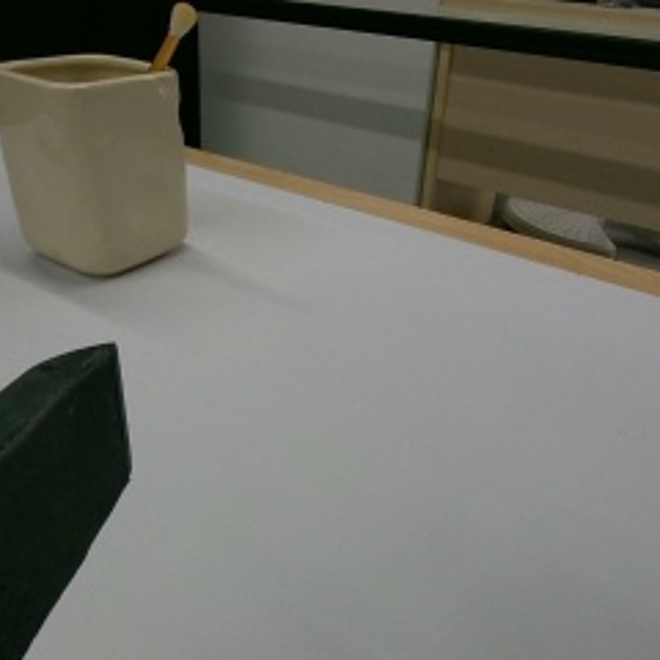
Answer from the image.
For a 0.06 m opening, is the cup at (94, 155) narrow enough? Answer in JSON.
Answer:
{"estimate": false}
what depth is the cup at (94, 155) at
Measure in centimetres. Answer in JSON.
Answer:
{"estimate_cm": 30.4}
